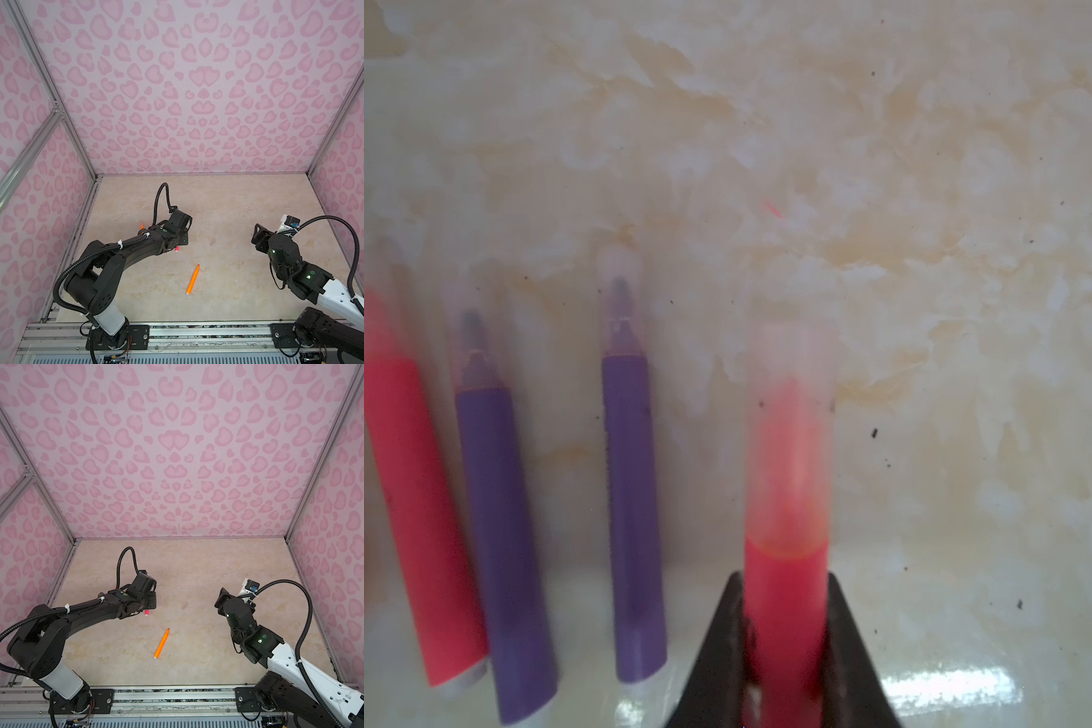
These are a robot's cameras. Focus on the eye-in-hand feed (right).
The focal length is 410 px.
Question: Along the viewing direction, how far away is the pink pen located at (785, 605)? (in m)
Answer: It's about 0.075 m away.

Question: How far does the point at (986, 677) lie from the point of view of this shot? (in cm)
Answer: About 13.3 cm from the camera.

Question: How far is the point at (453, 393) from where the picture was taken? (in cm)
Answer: It's roughly 14.7 cm from the lens.

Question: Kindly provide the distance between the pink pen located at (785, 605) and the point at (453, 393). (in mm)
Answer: Roughly 127 mm in a straight line.

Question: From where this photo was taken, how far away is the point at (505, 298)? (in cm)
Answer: 15.7 cm, roughly.

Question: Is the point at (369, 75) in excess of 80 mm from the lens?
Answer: yes

